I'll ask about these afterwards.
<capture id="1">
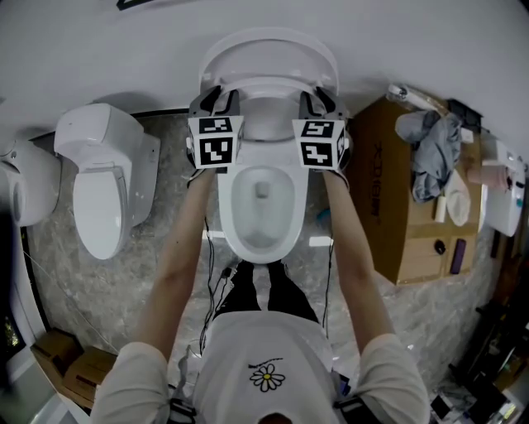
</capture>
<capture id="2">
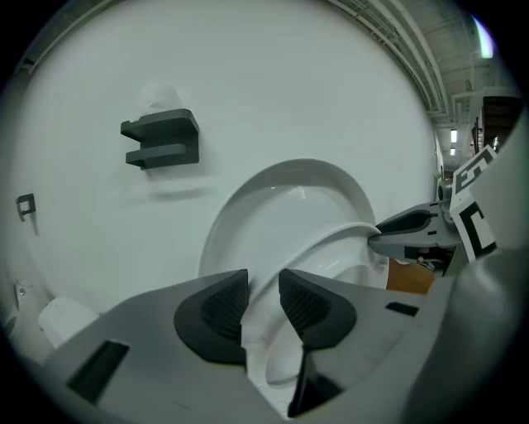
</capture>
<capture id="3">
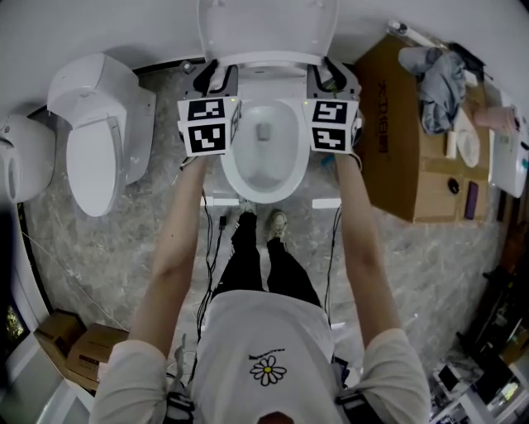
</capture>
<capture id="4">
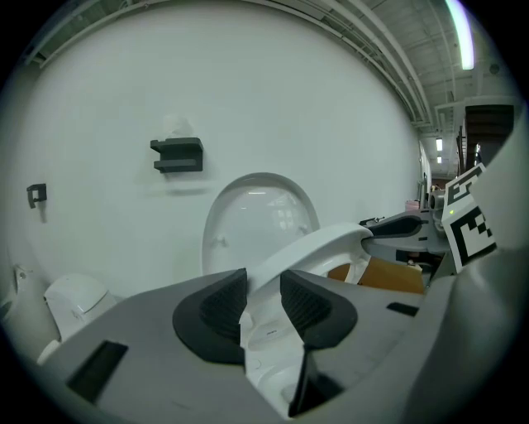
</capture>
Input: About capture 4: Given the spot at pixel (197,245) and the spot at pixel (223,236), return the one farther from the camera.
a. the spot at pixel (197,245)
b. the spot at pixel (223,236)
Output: a.
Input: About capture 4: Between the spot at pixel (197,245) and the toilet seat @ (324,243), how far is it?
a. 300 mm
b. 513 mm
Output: b.
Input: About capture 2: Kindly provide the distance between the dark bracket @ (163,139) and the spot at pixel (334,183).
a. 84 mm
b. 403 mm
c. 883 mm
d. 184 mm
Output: b.
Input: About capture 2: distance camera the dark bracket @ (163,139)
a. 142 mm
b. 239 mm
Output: b.
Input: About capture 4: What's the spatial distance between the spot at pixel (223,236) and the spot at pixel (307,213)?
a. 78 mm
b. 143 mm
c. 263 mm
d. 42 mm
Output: c.
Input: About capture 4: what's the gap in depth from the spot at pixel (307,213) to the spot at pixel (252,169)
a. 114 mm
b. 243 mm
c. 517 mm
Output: a.
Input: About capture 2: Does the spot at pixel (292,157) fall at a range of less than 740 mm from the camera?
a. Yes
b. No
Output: a.
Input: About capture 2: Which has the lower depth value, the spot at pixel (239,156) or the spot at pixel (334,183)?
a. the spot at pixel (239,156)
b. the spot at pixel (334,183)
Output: b.
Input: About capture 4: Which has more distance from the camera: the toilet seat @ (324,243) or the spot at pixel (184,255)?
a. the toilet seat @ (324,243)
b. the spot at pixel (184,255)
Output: b.
